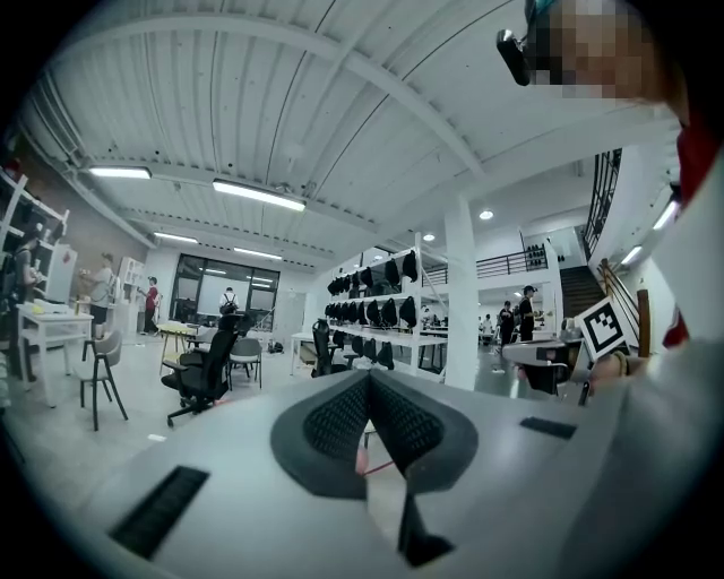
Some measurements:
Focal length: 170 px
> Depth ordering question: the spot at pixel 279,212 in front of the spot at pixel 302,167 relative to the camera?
No
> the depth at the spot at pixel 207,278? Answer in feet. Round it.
13 ft
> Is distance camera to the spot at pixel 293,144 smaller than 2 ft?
No
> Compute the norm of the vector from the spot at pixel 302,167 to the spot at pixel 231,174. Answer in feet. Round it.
3 ft
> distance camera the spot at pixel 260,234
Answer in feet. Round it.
12 ft
